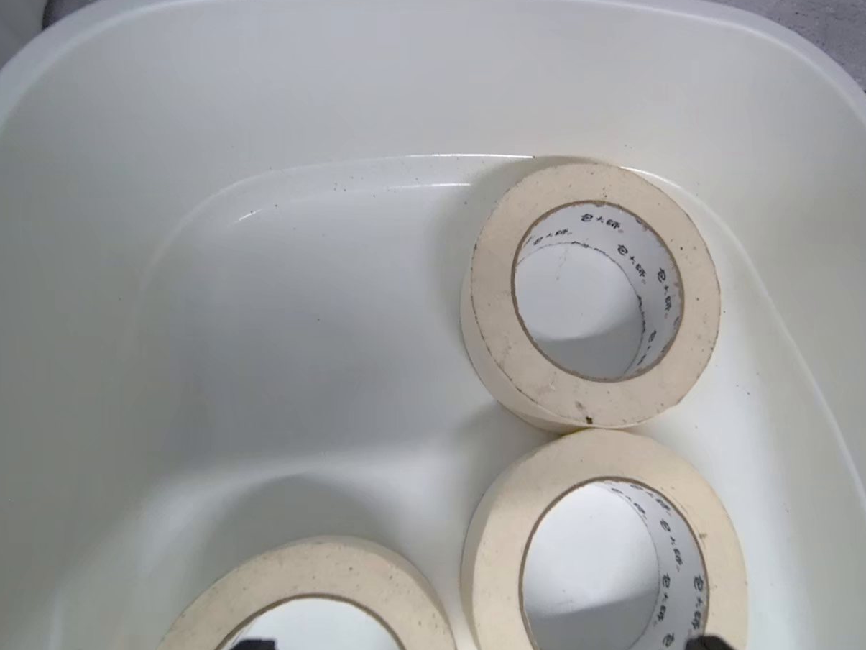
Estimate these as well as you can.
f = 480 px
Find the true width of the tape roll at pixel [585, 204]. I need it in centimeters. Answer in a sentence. The breadth of the tape roll at pixel [585, 204] is about 12.0 centimeters.
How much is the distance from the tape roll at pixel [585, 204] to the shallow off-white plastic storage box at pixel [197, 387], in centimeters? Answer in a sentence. The tape roll at pixel [585, 204] and the shallow off-white plastic storage box at pixel [197, 387] are 19.4 centimeters apart.
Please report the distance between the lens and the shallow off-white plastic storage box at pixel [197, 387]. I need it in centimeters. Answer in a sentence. The shallow off-white plastic storage box at pixel [197, 387] is at a depth of 21.7 centimeters.
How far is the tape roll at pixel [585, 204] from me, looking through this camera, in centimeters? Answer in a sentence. In this image, the depth of the tape roll at pixel [585, 204] is roughly 22.6 centimeters.
